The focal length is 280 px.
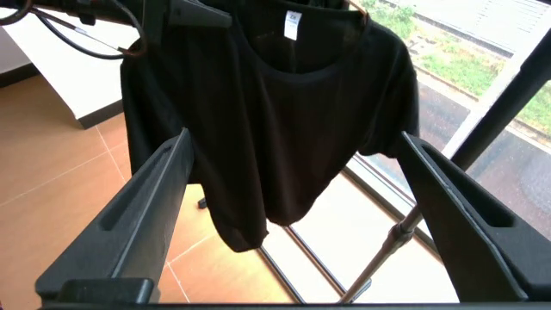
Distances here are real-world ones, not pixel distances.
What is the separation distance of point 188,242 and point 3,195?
103.2 centimetres

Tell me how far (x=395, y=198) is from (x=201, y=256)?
947 millimetres

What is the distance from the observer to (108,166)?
1.50 meters

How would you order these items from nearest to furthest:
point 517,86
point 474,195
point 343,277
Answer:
1. point 474,195
2. point 517,86
3. point 343,277

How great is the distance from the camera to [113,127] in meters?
1.66

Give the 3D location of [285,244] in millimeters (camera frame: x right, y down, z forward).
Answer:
(45, 396, 1237)

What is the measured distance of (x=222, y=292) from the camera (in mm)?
1132

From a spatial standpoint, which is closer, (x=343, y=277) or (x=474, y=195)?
(x=474, y=195)

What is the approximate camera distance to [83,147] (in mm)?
1572

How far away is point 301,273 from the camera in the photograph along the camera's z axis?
1166mm

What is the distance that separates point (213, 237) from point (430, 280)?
93.6 centimetres

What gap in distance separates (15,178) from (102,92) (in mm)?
645

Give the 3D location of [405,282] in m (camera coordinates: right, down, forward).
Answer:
(0.535, 0.517, 1.132)

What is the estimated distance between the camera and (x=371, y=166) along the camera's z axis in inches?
56.49

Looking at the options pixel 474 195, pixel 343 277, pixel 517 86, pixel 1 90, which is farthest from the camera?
pixel 1 90

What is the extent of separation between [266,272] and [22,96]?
198.9cm

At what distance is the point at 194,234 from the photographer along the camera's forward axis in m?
1.28

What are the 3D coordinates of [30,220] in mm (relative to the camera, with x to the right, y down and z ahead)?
(-1181, 309, 1318)

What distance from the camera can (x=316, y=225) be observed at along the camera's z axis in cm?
128.0

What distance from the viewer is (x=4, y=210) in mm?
1351

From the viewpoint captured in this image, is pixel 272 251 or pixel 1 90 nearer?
pixel 272 251

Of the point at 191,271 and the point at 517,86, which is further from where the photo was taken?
the point at 191,271

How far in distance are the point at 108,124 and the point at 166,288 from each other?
1.07 metres
